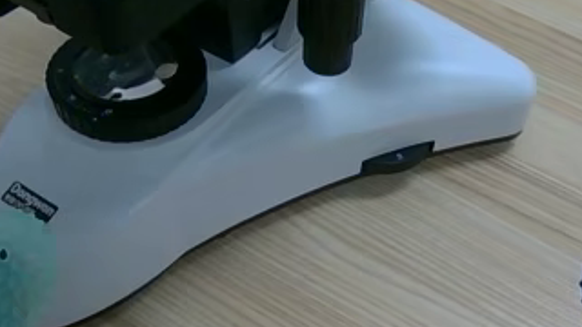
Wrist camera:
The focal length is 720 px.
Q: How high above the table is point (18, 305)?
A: 193 millimeters
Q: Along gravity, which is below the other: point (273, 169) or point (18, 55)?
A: Point (18, 55)
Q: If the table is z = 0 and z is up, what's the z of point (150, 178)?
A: 65 millimeters
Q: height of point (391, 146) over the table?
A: 29 millimeters
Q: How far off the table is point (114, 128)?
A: 79 millimeters
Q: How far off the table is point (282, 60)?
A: 71 millimeters
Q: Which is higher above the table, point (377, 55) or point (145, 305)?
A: Point (377, 55)
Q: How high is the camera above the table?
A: 292 millimeters
